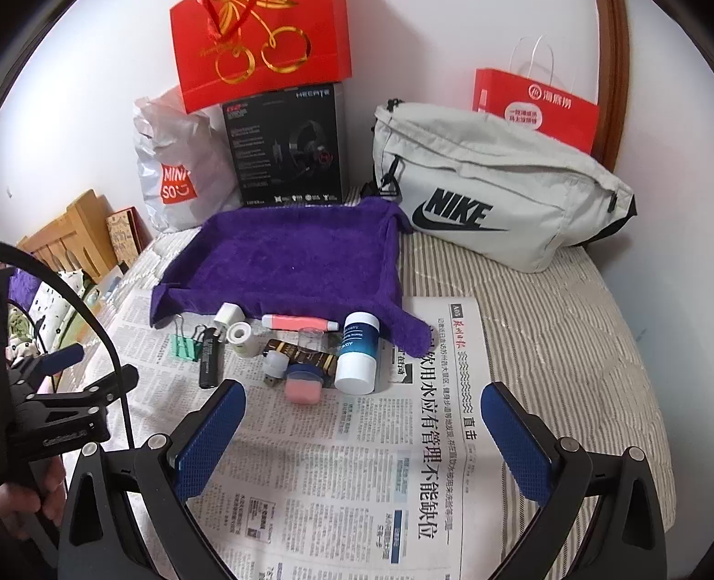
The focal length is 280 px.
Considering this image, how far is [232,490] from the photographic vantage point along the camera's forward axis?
17.7 cm

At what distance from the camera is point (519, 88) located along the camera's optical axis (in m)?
0.309

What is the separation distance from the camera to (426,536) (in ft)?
0.488

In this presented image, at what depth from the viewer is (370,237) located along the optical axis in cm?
42.2

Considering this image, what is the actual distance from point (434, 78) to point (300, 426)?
0.588m

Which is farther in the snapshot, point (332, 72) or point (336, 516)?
point (332, 72)

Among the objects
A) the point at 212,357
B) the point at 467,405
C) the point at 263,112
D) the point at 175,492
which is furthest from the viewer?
the point at 263,112

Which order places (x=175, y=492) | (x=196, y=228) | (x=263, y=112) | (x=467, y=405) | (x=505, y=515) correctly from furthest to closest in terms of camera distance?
(x=196, y=228) > (x=263, y=112) > (x=467, y=405) > (x=505, y=515) > (x=175, y=492)

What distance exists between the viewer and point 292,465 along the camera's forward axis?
0.197 m

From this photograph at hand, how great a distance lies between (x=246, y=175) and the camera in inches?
19.13

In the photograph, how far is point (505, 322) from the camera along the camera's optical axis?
0.973 ft

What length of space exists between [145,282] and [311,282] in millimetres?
330

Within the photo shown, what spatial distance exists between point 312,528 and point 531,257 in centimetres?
40.3

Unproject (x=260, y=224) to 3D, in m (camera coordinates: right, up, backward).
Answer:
(-0.167, 0.115, -0.459)

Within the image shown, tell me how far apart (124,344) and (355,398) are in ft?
1.139

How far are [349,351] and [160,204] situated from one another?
0.505 metres

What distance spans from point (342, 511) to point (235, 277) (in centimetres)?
32.8

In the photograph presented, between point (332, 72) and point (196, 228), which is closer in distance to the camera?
point (332, 72)

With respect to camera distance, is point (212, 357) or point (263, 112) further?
point (263, 112)

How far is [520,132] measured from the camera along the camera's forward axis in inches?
12.07

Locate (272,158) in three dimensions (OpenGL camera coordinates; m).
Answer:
(-0.155, 0.243, -0.459)

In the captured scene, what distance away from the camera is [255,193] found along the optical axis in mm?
512

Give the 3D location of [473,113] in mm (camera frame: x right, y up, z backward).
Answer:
(168, 264, -327)
